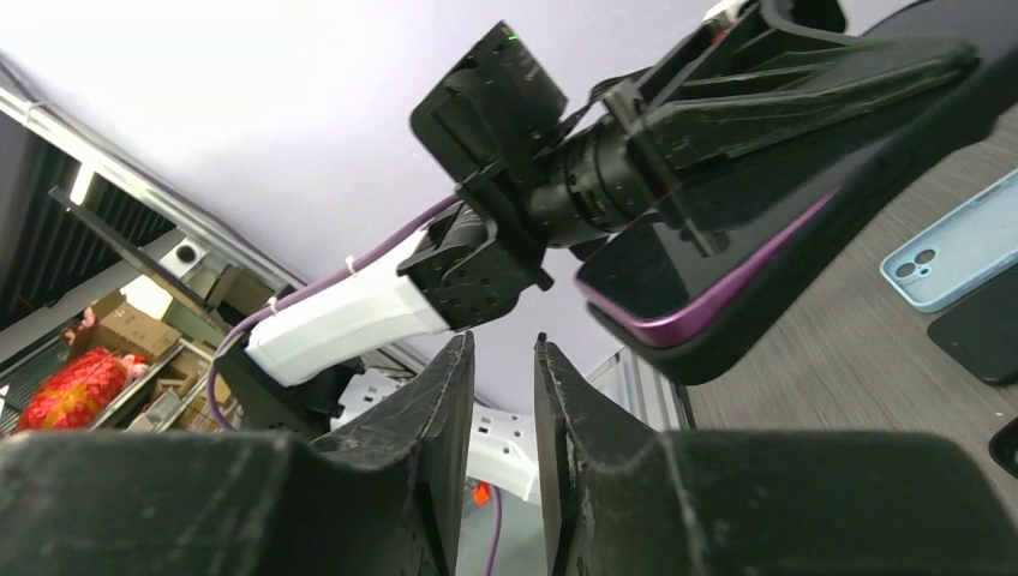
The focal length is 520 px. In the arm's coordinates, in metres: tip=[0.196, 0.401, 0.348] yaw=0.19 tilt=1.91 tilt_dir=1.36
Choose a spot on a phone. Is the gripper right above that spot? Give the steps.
Phone: at (672, 280)
Going straight down, the gripper lands: below the image
Error right in the image: about 0.047 m
Error up in the image: about -0.013 m, ignoring height (the point only appears above the landing spot because of the viewpoint)
Image right, in the arm's axes = (cos(yaw), sin(yaw)) = (cos(0.19), sin(0.19)) = (0.982, 0.189)
Image up, in the arm's axes = (-sin(yaw), cos(yaw)) = (-0.189, 0.982)
Move = error right * image right + error up * image up = 0.047 * (0.982, 0.189) + (-0.013) * (-0.189, 0.982) = (0.049, -0.004) m
New position = tip + move = (0.196, 0.401) + (0.049, -0.004) = (0.245, 0.397) m
Distance to move = sqrt(0.049^2 + (-0.004)^2) = 0.049 m
Lined up (within 0.02 m)? 0.049 >= 0.02, so no
